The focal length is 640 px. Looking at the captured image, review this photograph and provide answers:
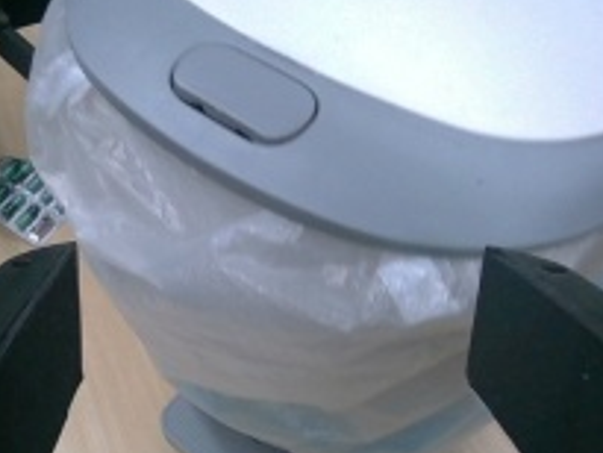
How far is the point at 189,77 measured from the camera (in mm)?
163

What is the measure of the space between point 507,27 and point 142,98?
3.90 inches

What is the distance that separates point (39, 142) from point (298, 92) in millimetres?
85

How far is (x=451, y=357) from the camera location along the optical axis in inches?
6.82

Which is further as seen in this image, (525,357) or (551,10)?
(551,10)

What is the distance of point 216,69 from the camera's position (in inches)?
6.47

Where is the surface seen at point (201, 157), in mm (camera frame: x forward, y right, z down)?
(154, -25, -17)

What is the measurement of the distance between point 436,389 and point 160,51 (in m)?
0.127

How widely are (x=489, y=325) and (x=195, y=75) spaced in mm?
98

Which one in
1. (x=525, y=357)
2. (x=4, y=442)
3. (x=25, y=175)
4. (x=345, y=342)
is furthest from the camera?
(x=25, y=175)

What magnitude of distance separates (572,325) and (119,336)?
13.33 inches

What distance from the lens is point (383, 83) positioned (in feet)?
0.537

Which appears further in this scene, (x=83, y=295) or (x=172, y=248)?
(x=83, y=295)

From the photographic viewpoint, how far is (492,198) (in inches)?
5.83

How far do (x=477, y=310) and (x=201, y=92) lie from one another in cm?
8.7

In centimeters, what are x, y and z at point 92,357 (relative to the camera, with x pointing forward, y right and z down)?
(37.5, -12.7, 8.0)

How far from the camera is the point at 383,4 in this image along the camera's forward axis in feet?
0.599

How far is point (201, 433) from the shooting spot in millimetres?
325

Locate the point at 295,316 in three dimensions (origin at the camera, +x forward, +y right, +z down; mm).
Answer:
(148, -2, 21)

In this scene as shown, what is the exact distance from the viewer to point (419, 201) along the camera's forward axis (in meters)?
0.147

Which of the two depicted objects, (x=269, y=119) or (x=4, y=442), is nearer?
(x=4, y=442)

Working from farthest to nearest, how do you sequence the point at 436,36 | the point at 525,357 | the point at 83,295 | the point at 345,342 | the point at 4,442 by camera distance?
the point at 83,295 → the point at 436,36 → the point at 345,342 → the point at 525,357 → the point at 4,442

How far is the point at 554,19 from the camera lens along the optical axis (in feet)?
0.605
